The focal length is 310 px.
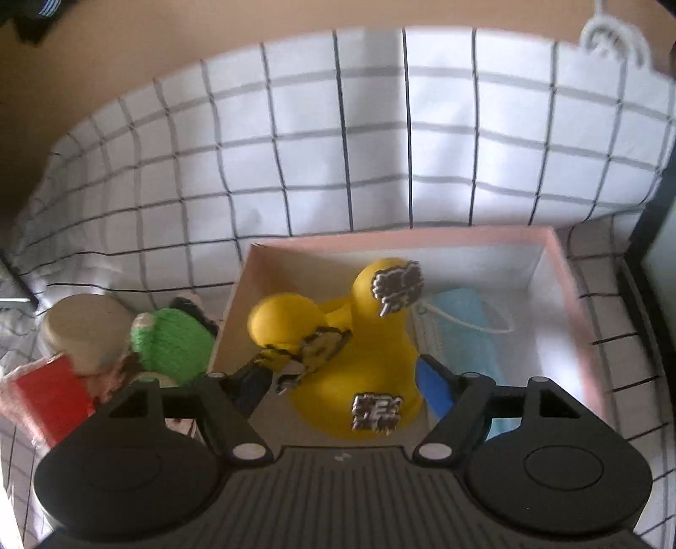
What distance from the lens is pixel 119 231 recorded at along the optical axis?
0.785 feet

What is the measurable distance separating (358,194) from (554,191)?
14.7 cm

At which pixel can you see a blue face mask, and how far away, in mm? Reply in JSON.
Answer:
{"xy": [460, 321], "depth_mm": 196}

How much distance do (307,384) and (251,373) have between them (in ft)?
0.175

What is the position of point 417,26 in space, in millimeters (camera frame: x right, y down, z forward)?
(45, -165, 145)

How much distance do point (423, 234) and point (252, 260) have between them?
106 millimetres

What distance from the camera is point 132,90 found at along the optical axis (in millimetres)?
185

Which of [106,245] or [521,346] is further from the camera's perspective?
[106,245]

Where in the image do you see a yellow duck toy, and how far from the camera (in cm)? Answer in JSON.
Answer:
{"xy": [359, 350], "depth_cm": 15.1}

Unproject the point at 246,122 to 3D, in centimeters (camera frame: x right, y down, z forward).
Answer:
(-7.2, -12.0, 19.9)

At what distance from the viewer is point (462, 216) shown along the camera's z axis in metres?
0.215

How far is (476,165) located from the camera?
19.6 cm

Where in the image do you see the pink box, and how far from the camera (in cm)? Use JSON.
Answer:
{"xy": [558, 264], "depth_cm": 14.9}

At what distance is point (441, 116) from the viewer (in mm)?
182

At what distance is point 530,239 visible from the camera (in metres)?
0.169

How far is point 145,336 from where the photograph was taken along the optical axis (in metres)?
0.172

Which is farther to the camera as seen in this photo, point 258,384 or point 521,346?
point 521,346

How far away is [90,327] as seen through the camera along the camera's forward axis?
192 mm

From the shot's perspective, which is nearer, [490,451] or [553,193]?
[490,451]

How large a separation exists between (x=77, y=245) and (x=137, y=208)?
128mm
